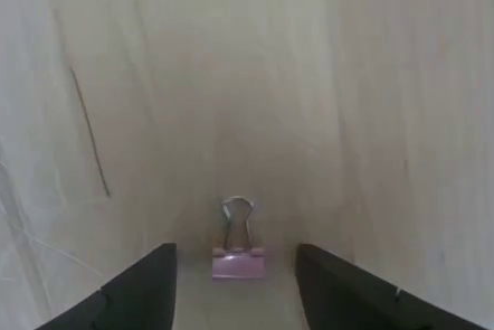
Please say distance from gripper finger tip until the pink binder clip. In cm, please. Approximately 1.2 cm
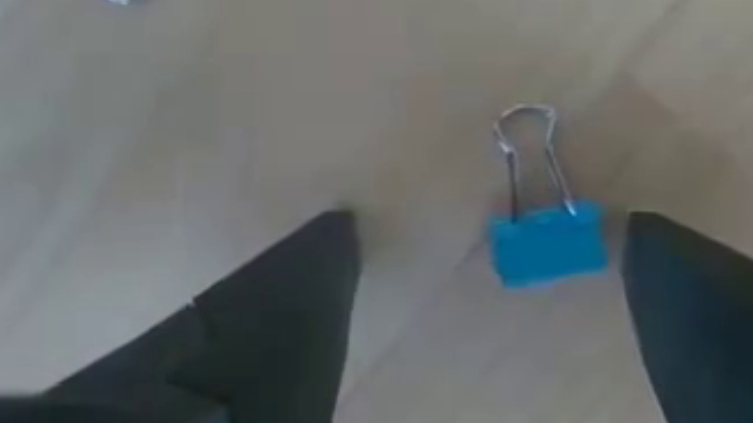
Please say distance from gripper finger tip until the small blue binder clip near (547, 240). In cm, please. Approximately 1.8 cm
